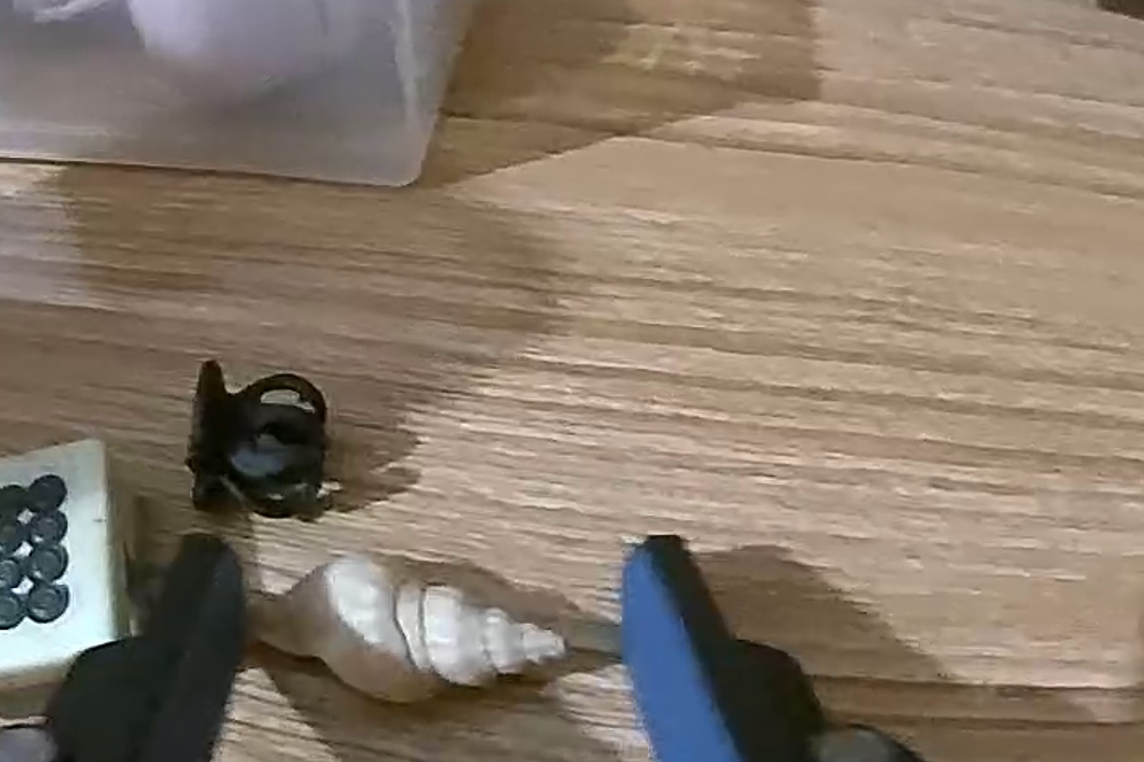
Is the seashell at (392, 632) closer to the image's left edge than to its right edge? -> Yes
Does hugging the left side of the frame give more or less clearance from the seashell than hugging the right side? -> Less
